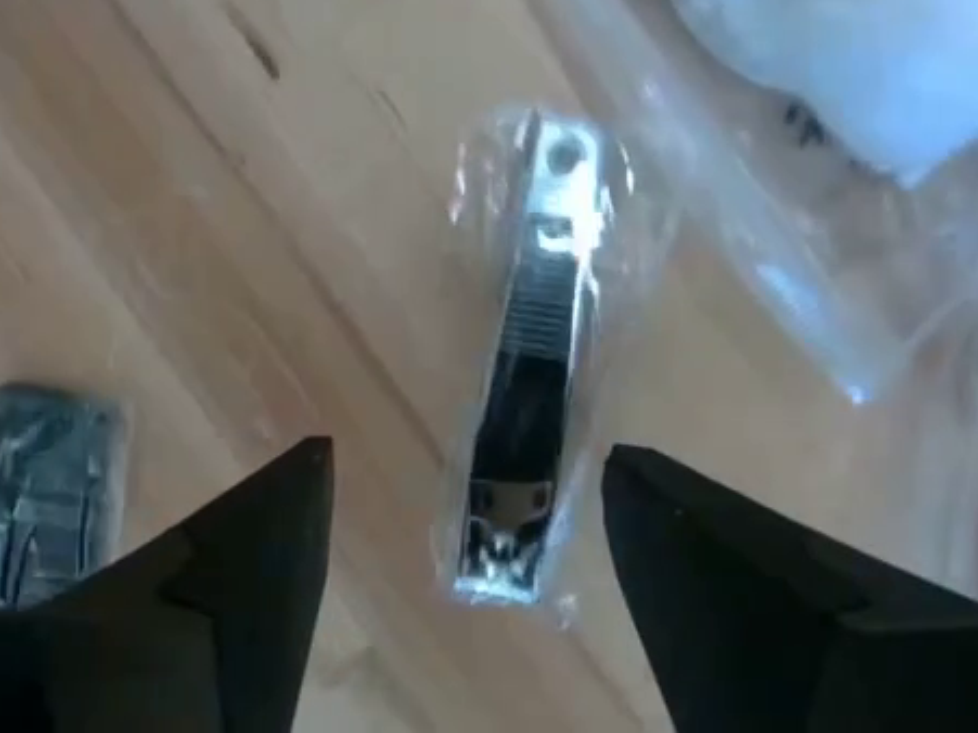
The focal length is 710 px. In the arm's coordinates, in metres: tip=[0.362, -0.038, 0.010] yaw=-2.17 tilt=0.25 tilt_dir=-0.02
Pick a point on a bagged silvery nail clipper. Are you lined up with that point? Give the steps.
Bagged silvery nail clipper: at (528, 419)
Where the gripper would land: (471, 449)
Offset right in the image ~ 0.009 m
Offset up in the image ~ 0.005 m
Image right, in the arm's axes = (cos(yaw), sin(yaw)) = (cos(-2.17), sin(-2.17)) = (-0.564, -0.826)
Image up, in the arm's axes = (-sin(yaw), cos(yaw)) = (0.826, -0.564)
Move = offset right * image right + offset up * image up = 0.009 * (-0.564, -0.826) + 0.005 * (0.826, -0.564) = (-0.001, -0.010) m
Goal = tip + move = (0.362, -0.038) + (-0.001, -0.010) = (0.361, -0.048) m
Distance to move = sqrt((-0.001)**2 + (-0.010)**2) = 0.010 m
Lined up (within 0.02 m)? 0.010 < 0.02, so yes
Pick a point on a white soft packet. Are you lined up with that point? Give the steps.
White soft packet: at (890, 61)
Where the gripper would land: (471, 449)
Offset right in the image ~ 0.054 m
Offset up in the image ~ 0.057 m
Image right, in the arm's axes = (cos(yaw), sin(yaw)) = (cos(-2.17), sin(-2.17)) = (-0.564, -0.826)
Image up, in the arm's axes = (-sin(yaw), cos(yaw)) = (0.826, -0.564)
Move = offset right * image right + offset up * image up = 0.054 * (-0.564, -0.826) + 0.057 * (0.826, -0.564) = (0.017, -0.077) m
Goal = tip + move = (0.362, -0.038) + (0.017, -0.077) = (0.379, -0.115) m
Distance to move = sqrt(0.017**2 + (-0.077)**2) = 0.079 m
Lined up (within 0.02 m)? 0.079 >= 0.02, so no
